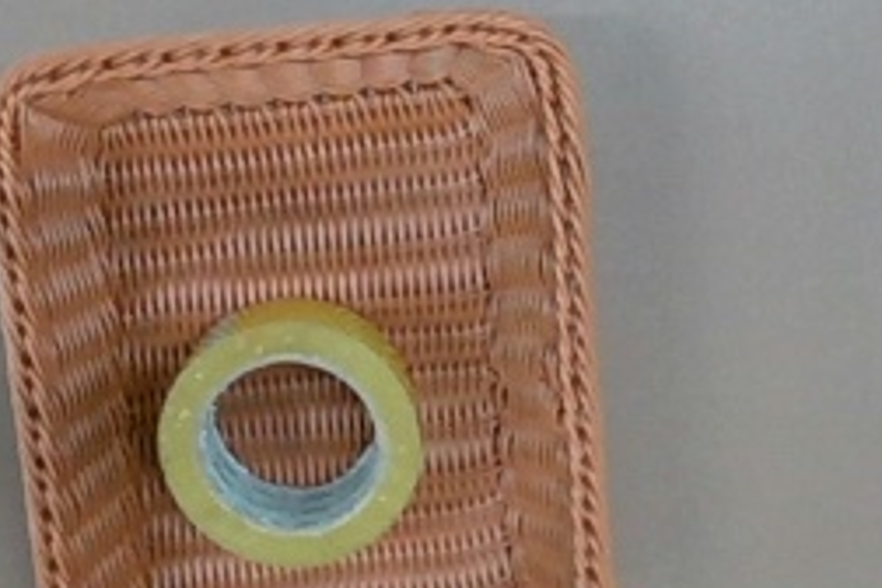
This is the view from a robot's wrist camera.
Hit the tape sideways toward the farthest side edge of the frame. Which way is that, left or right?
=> right
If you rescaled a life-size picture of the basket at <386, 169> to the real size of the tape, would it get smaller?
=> yes
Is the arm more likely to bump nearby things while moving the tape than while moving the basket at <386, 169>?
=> no
